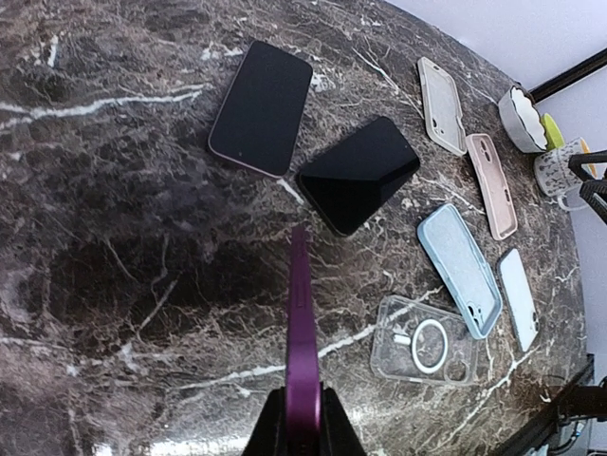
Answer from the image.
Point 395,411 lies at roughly 26.3 cm from the camera.
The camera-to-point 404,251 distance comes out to 31.0 cm.
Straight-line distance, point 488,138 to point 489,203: 11.4 cm.
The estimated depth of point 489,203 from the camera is 38.2 cm.
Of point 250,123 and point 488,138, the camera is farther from point 488,138.
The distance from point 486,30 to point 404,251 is 57.8 cm.
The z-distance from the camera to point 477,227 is 37.8 cm.
